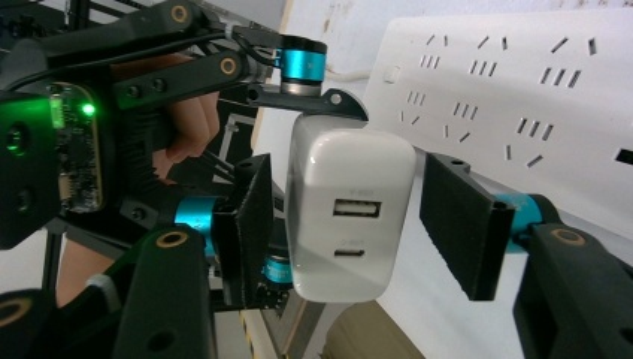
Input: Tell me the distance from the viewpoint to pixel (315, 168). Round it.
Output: Pixel (315, 168) sits about 6 cm away.
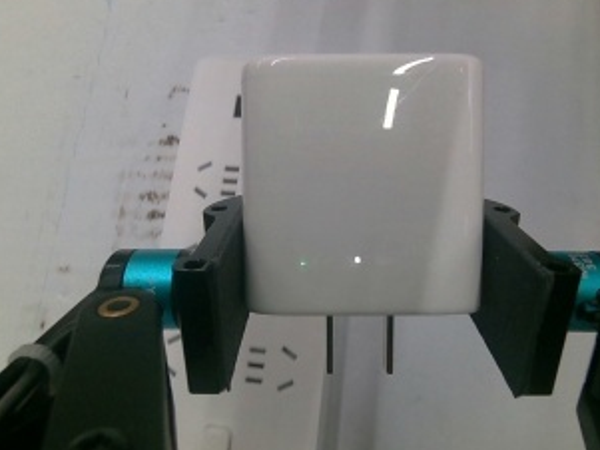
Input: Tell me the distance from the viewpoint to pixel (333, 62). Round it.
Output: Pixel (333, 62) sits about 7 cm away.
